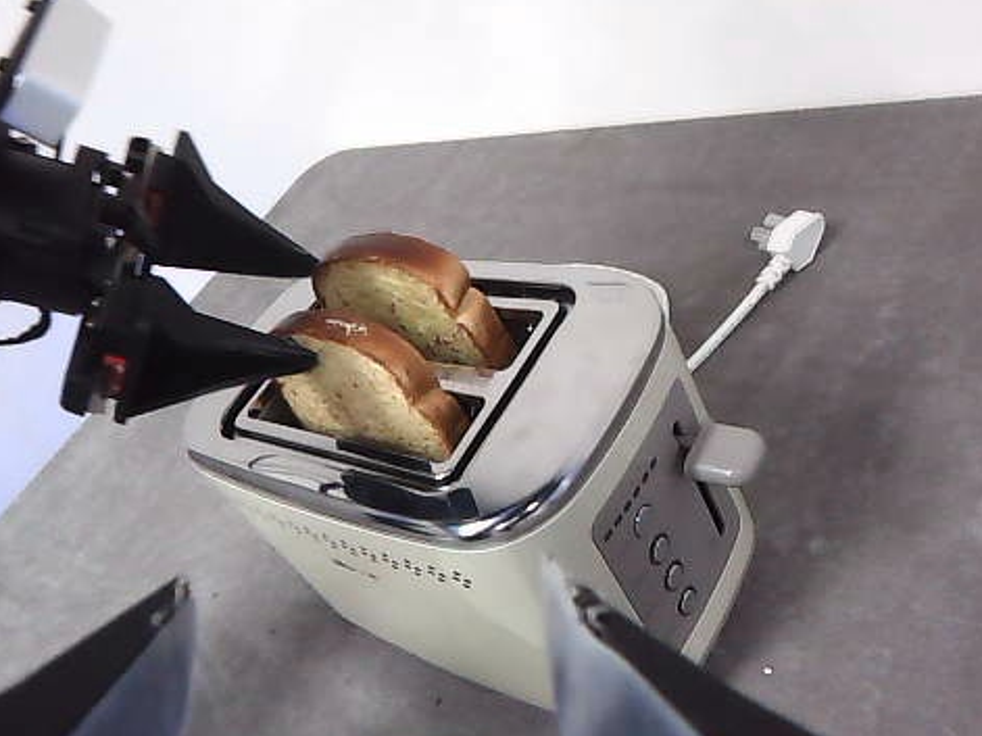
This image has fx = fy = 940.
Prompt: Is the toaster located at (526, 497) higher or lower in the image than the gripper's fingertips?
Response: higher

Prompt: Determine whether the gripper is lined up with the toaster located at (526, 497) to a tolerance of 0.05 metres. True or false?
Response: false

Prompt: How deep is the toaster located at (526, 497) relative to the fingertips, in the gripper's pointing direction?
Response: around 8.0 inches

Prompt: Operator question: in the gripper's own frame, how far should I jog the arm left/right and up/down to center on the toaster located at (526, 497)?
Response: right: 2.3 inches, down: 3.3 inches

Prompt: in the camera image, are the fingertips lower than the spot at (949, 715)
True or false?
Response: false

